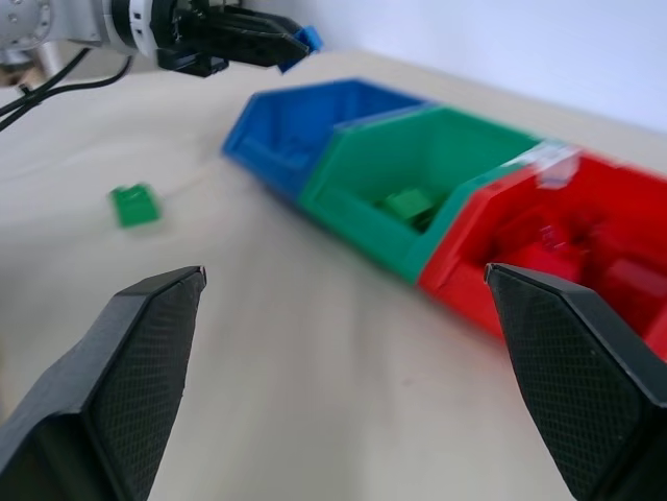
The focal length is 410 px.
> If the photo were rotated 90 degrees counterclockwise, would the blue block at (281,135) appear below or above the green block at (136,203)?
(A) above
(B) below
A
> Which half, top or bottom, does the green block at (136,203) occupy after the frame is given a three-quarter turn clockwise?
(A) bottom
(B) top
A
